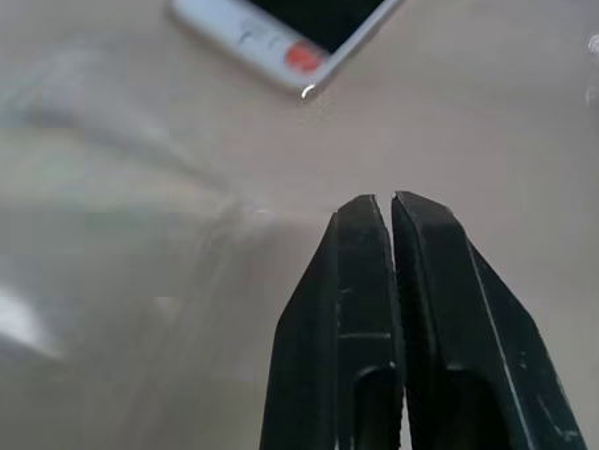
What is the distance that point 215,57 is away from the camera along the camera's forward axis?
15.1 cm

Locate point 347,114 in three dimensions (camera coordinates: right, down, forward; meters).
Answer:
(0.014, -0.032, 0.150)

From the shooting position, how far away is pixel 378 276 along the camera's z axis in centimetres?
6.9

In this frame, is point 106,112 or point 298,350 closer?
point 298,350

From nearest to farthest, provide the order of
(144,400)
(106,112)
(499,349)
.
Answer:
(499,349) < (144,400) < (106,112)

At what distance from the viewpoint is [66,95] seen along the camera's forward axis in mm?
139

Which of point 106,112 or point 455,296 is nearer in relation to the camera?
point 455,296

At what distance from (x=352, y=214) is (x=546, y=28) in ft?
0.459

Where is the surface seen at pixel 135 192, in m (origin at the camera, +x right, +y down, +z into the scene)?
(-0.041, -0.008, 0.132)

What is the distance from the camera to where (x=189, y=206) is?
0.131m

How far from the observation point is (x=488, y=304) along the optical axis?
2.53 inches

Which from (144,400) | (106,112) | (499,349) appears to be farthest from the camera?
(106,112)

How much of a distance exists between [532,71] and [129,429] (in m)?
0.155

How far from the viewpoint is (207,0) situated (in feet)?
0.518

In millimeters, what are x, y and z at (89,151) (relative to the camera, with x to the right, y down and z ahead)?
(-53, -19, 134)

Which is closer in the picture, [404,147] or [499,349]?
[499,349]

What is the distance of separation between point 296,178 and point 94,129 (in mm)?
53

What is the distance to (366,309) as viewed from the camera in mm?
64

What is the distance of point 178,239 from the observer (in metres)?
0.128

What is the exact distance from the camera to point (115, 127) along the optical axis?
13.7 cm

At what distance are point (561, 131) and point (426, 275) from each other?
0.379 feet

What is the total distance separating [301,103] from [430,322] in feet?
0.325

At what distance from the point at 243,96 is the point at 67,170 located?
0.050 metres
